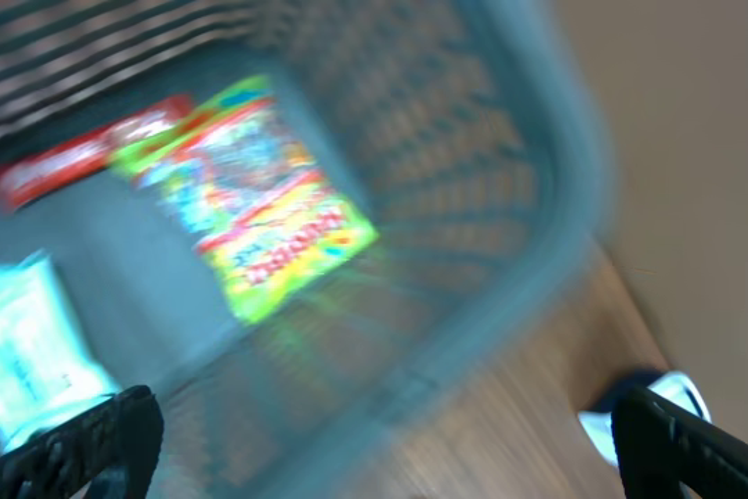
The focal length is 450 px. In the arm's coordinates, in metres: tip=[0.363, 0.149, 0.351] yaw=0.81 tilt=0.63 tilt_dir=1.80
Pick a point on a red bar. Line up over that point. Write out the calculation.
Red bar: at (86, 146)
Spot straight below the gripper: (254, 308)
Offset right in the image ≈ -0.132 m
Offset up in the image ≈ 0.130 m
Image right, in the arm's axes = (cos(yaw), sin(yaw)) = (cos(0.81), sin(0.81)) = (0.689, 0.724)
Image up, in the arm's axes = (-sin(yaw), cos(yaw)) = (-0.724, 0.689)
Move = offset right * image right + offset up * image up = -0.132 * (0.689, 0.724) + 0.130 * (-0.724, 0.689) = (-0.185, -0.006) m
New position = tip + move = (0.363, 0.149) + (-0.185, -0.006) = (0.178, 0.143) m
Length of the move = sqrt((-0.185)^2 + (-0.006)^2) = 0.185 m
Lined up before the move (within 0.02 m)? 0.185 >= 0.02, so no
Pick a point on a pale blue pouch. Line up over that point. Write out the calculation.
Pale blue pouch: at (10, 345)
Spot straight below the gripper: (254, 308)
Offset right in the image ≈ -0.170 m
Offset up in the image ≈ -0.024 m
Image right, in the arm's axes = (cos(yaw), sin(yaw)) = (cos(0.81), sin(0.81)) = (0.689, 0.724)
Image up, in the arm's axes = (-sin(yaw), cos(yaw)) = (-0.724, 0.689)
Move = offset right * image right + offset up * image up = -0.170 * (0.689, 0.724) + (-0.024) * (-0.724, 0.689) = (-0.100, -0.140) m
New position = tip + move = (0.363, 0.149) + (-0.100, -0.140) = (0.263, 0.009) m
Length of the move = sqrt((-0.100)^2 + (-0.140)^2) = 0.172 m
Lined up before the move (within 0.02 m)? 0.172 >= 0.02, so no
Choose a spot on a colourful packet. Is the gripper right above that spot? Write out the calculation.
Colourful packet: at (273, 194)
Spot straight below the gripper: (254, 308)
Offset right in the image ≈ 0.013 m
Offset up in the image ≈ 0.098 m
Image right, in the arm's axes = (cos(yaw), sin(yaw)) = (cos(0.81), sin(0.81)) = (0.689, 0.724)
Image up, in the arm's axes = (-sin(yaw), cos(yaw)) = (-0.724, 0.689)
Move = offset right * image right + offset up * image up = 0.013 * (0.689, 0.724) + 0.098 * (-0.724, 0.689) = (-0.062, 0.077) m
New position = tip + move = (0.363, 0.149) + (-0.062, 0.077) = (0.301, 0.226) m
Length of the move = sqrt((-0.062)^2 + 0.077^2) = 0.099 m
Lined up (within 0.02 m)? 0.099 >= 0.02, so no
